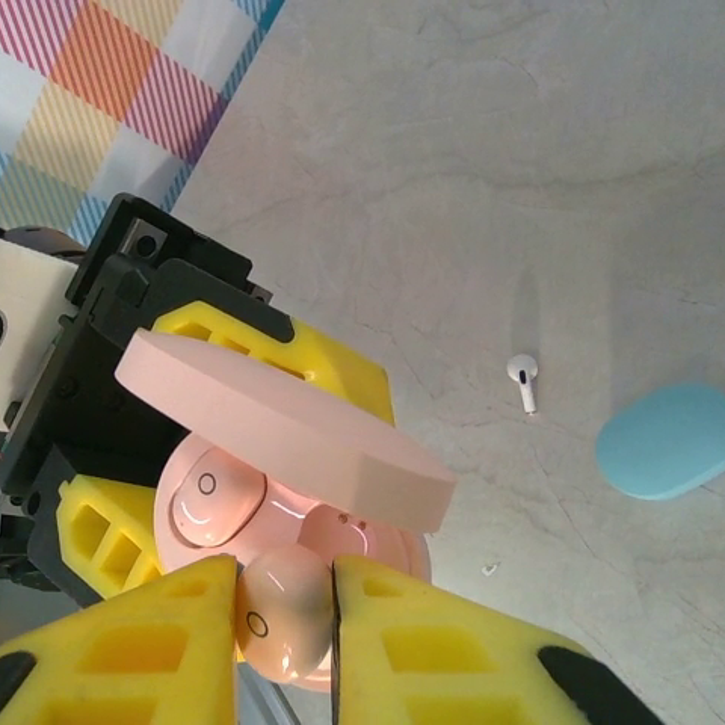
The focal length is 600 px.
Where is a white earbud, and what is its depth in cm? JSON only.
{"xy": [521, 366], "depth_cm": 32.7}
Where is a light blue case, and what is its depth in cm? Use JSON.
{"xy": [680, 437], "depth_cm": 25.2}
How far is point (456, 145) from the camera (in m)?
0.410
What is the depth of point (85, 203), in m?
0.677
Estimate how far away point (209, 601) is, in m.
0.075
